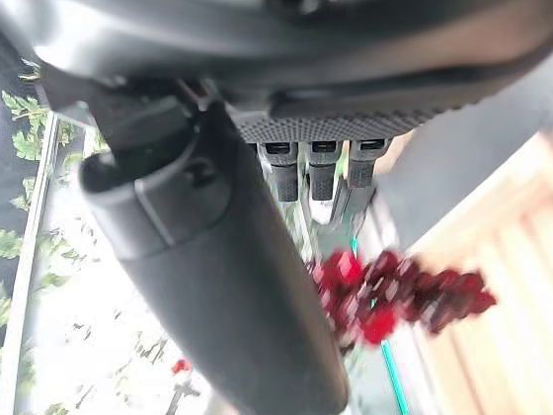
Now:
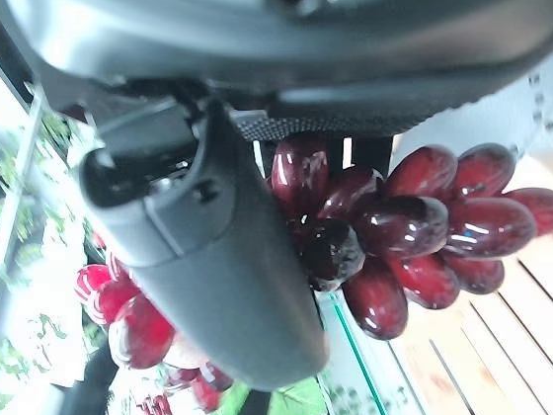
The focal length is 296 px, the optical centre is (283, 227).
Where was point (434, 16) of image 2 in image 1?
on the gripper
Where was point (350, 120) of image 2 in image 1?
on the gripper
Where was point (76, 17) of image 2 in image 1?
on the gripper
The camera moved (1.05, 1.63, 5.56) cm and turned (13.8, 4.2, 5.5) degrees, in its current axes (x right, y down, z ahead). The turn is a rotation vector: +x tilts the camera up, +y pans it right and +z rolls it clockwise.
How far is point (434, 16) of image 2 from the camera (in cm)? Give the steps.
In image 1: it moves with the camera, so can't triangulate
Estimated depth ≈ 4.2 cm
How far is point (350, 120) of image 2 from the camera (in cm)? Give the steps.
In image 1: it moves with the camera, so can't triangulate
Estimated depth ≈ 7.5 cm
